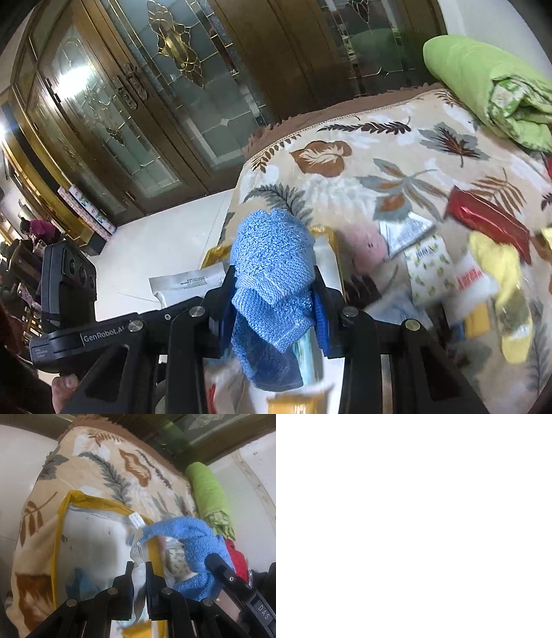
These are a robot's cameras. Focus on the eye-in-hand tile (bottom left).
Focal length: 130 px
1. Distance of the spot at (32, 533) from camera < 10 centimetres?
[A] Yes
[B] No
B
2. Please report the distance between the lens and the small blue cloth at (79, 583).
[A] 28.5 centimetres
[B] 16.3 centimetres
B
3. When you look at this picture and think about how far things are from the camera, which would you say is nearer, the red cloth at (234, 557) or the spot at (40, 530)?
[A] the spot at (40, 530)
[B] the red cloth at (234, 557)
A
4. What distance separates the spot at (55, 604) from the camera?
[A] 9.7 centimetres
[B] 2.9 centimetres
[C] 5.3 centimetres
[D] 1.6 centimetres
A
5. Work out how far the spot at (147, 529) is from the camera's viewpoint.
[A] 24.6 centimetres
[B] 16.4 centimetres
B
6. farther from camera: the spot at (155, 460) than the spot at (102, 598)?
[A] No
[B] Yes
B
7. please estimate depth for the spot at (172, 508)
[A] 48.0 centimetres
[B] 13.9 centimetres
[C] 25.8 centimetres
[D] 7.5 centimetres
A
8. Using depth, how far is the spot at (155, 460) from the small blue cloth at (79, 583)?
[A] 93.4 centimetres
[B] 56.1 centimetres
B
